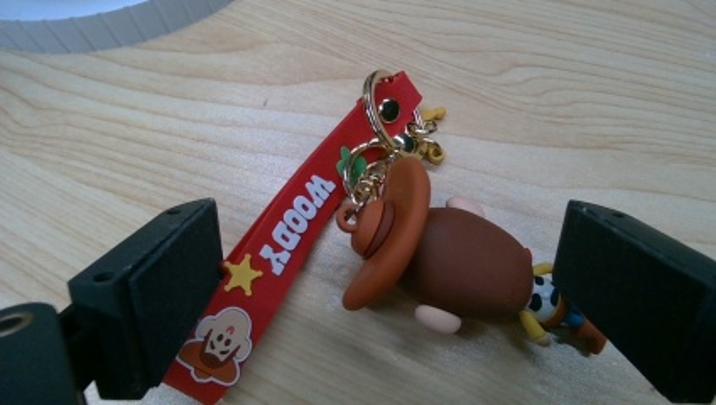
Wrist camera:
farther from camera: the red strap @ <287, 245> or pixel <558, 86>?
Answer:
Pixel <558, 86> lies farther out.
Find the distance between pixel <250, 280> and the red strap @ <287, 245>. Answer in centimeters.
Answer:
Roughly 1.4 centimeters in a straight line.
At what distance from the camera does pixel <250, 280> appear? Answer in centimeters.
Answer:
Pixel <250, 280> sits about 9.3 centimeters away.
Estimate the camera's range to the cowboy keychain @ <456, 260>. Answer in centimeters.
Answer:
Somewhere near 8.5 centimeters.
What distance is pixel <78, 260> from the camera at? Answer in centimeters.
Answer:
Pixel <78, 260> sits about 11.1 centimeters away.
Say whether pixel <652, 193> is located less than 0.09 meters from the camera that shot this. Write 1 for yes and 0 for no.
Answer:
0
